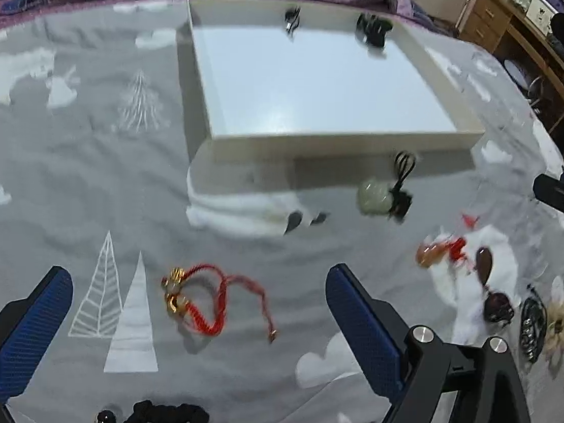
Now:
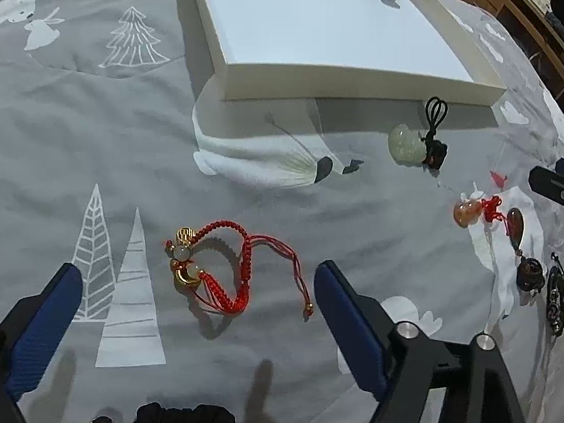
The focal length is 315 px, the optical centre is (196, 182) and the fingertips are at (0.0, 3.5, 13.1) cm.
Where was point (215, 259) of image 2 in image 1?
[199, 293]
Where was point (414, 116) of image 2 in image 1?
[385, 169]
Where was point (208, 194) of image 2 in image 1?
[196, 242]
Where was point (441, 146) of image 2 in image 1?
[406, 197]
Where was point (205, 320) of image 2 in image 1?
[189, 339]
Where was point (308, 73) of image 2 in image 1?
[286, 140]
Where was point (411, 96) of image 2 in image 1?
[384, 151]
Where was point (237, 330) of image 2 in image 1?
[214, 348]
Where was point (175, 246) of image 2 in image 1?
[168, 282]
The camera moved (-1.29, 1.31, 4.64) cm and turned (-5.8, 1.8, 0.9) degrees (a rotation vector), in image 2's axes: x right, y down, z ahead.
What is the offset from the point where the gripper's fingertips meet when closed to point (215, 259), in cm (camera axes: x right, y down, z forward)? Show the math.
In image 1: (199, 293)
Lens distortion: small
With the camera's turn undone = (199, 293) rotated by (5.8, -1.8, -0.9) degrees = (191, 258)
Shift in x = 191 - 215 = -24 px
Pixels from centre = 191 - 196 = -5 px
Depth = (focal length × move right - pixels from centre × move ahead) / shift = (315 × (-1.29) - (-5) × 4.64) / (-24) = (-406.35 - (-23.2)) / (-24) = -383.15 / (-24) = 16.0 cm
Right of the camera = (x - centre x) × depth / focal length = (215 - 196) × 16.0 / 315 = 1.0 cm
Down from the camera = (y - centre y) × depth / focal length = (259 - 182) × 16.0 / 315 = 3.9 cm
From the fingertips = (right, down, depth) - fingertips = (1.0, 3.9, 16.0) - (0.0, 3.5, 13.1) = (1.0, 0.4, 2.9) cm
Between the fingers? no
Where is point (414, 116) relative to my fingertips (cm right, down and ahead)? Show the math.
In image 1: (385, 169)
Lens distortion: too large to triangulate
Depth ≈ 21.0 cm
Right of the camera ≈ 17.9 cm
Down from the camera ≈ -5.4 cm
From the fingertips = (right, down, depth) - fingertips = (17.9, -5.4, 21.0) - (0.0, 3.5, 13.1) = (17.9, -8.9, 7.9) cm
Between the fingers? no
